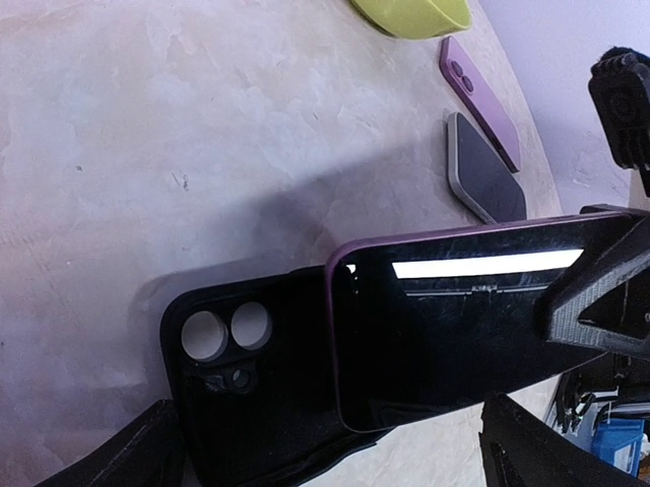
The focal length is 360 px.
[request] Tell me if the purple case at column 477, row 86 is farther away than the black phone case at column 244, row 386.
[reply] yes
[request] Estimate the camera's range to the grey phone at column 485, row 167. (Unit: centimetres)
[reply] Around 26.0 cm.
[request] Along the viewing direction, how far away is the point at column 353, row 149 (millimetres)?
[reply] Looks like 173 mm.
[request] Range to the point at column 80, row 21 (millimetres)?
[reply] 92 mm.
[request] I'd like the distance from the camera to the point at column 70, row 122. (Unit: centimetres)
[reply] About 9.0 cm from the camera.
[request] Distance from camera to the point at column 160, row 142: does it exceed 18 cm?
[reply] no
